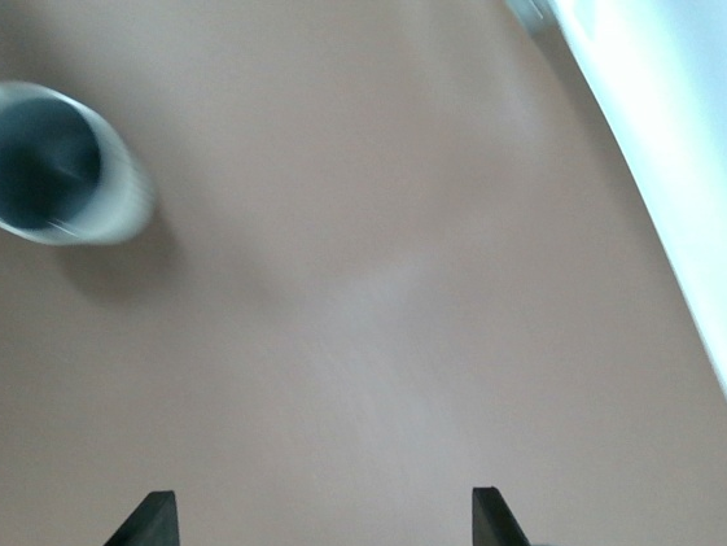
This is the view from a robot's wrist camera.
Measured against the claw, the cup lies left.
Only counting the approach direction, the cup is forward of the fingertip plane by 21.5 cm.
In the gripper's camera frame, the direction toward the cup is up.
